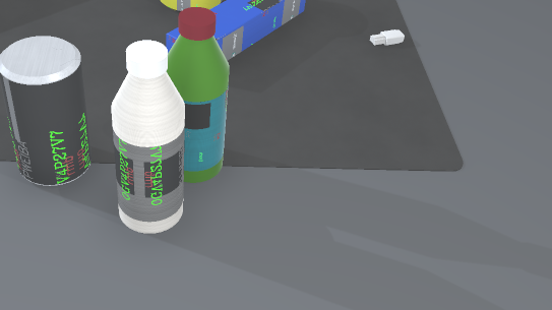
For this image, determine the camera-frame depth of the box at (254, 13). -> 76.7 centimetres
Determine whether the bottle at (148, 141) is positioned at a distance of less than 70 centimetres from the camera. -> yep
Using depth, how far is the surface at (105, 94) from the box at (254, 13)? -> 19.9 centimetres
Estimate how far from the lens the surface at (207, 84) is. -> 54.0 centimetres
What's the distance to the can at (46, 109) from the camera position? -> 52.8 centimetres
